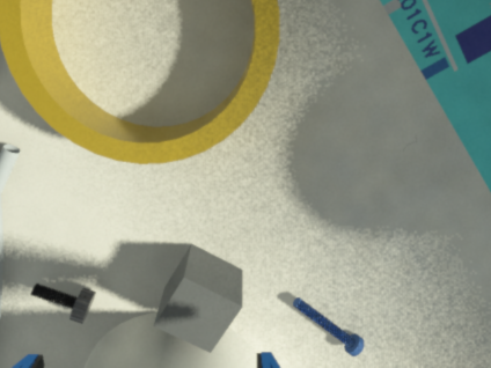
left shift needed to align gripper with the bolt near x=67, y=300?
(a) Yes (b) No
(a) Yes
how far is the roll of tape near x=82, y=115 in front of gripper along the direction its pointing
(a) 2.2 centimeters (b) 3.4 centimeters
(b) 3.4 centimeters
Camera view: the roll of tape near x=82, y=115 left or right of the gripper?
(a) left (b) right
(a) left
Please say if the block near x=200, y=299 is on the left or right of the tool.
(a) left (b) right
(b) right
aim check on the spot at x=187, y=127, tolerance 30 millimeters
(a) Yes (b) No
(b) No
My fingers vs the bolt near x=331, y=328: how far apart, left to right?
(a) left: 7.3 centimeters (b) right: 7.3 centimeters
(b) right: 7.3 centimeters
